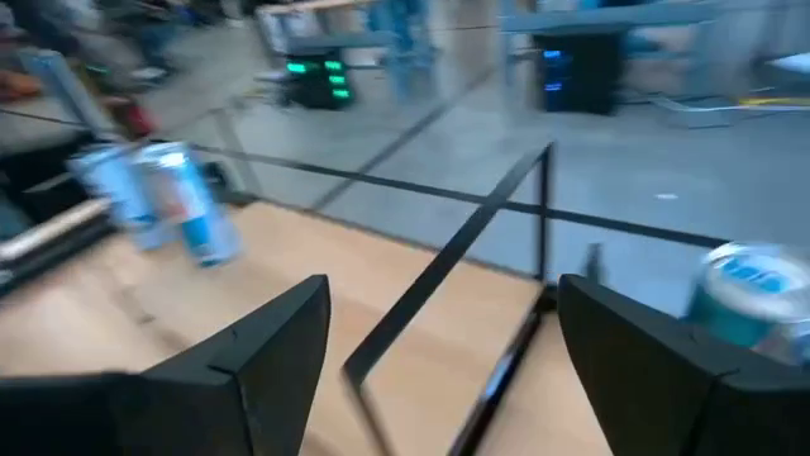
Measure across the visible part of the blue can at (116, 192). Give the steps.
Actual size ≈ 15.8 cm
Edge pixels: (90, 145), (147, 249)
Apparent size = √((147 - 90)² + (249 - 145)²) = 119 px
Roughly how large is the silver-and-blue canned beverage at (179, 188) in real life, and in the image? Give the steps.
Actual size ≈ 13.6 cm
Edge pixels: (154, 144), (221, 261)
Apparent size = √((221 - 154)² + (261 - 144)²) = 135 px
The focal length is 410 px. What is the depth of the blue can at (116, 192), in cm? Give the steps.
Depth = focal length · actual size / apparent size = 410 · 15.8 / 119 = 54.4 cm
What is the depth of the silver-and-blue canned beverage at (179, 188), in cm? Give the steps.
Depth = focal length · actual size / apparent size = 410 · 13.6 / 135 = 41.3 cm
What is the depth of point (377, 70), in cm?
397.2
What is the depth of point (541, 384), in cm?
31.2
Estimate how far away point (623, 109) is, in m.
2.50
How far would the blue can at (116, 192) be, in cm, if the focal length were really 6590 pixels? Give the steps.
Depth = focal length · actual size / apparent size = 6590 · 15.8 / 119 = 875.0 cm
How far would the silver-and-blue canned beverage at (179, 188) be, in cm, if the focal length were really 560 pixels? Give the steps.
Depth = focal length · actual size / apparent size = 560 · 13.6 / 135 = 56.4 cm
